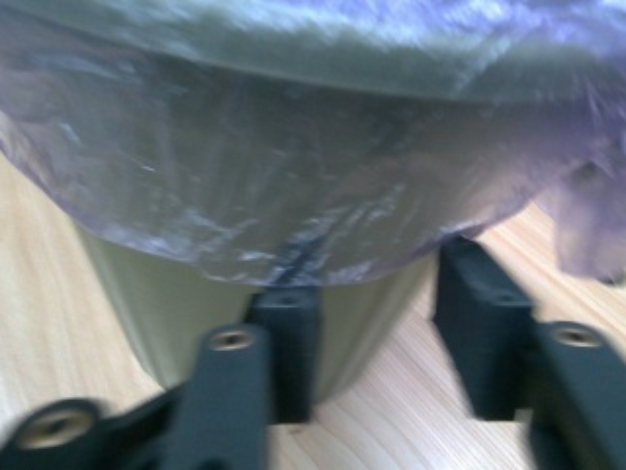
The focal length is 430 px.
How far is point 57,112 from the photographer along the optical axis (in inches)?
2.85

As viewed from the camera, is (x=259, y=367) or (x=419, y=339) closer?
(x=259, y=367)

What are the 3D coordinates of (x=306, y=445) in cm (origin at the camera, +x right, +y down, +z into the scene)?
(-0.3, 10.5, 21.2)

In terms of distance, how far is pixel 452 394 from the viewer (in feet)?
0.799

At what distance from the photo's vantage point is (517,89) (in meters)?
0.064

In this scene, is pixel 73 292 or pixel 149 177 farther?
pixel 73 292

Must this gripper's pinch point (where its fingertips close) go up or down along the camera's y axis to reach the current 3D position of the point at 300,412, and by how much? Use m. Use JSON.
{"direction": "down", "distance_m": 0.025}

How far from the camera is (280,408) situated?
7.6cm

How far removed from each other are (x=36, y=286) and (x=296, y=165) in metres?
0.246

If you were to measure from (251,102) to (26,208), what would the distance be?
0.979 ft

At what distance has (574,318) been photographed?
0.301 meters

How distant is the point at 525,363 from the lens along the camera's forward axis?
0.070 metres

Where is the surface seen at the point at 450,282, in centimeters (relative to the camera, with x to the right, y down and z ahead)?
(2.8, 1.0, 8.4)

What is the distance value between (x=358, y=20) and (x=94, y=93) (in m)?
0.041

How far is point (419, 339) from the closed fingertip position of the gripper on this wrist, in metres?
0.175

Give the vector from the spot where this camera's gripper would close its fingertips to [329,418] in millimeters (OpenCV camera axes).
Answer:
(-7, 90, 112)

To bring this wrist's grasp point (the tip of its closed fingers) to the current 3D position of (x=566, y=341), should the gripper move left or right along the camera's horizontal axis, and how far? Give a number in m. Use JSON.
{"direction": "right", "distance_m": 0.023}

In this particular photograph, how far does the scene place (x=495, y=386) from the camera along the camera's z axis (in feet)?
0.237

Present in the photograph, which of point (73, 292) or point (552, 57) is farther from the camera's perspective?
point (73, 292)

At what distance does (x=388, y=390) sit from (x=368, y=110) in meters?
0.210

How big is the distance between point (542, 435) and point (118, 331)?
0.757 ft

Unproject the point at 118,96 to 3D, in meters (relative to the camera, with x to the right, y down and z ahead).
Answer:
(-0.029, -0.021, 0.067)

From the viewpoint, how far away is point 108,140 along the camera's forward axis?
0.073 meters

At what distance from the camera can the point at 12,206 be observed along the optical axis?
0.976 ft

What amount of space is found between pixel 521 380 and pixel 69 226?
29.8 centimetres
